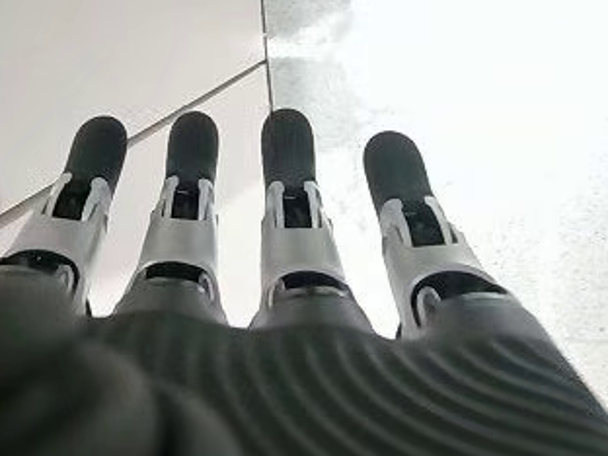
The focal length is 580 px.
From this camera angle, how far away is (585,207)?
1.934ft

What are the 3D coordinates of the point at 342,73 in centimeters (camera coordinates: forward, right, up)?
(57.4, 3.8, 15.3)

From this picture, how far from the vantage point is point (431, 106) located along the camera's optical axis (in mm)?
575

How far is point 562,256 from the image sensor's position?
611mm

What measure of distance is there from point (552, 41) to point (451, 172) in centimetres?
14.4

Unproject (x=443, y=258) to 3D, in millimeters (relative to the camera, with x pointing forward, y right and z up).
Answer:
(97, 21, -4)

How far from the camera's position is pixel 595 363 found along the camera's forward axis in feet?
2.119

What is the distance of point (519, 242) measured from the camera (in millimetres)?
613

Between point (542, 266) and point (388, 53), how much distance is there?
25.0cm

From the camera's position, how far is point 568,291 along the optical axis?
2.044ft

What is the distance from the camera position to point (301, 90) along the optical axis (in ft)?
1.919

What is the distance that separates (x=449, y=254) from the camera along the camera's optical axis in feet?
0.323

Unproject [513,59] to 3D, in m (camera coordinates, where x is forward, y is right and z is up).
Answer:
(0.547, 0.185, 0.153)

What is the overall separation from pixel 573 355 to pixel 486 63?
0.301 meters

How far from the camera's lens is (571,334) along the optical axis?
0.639 meters
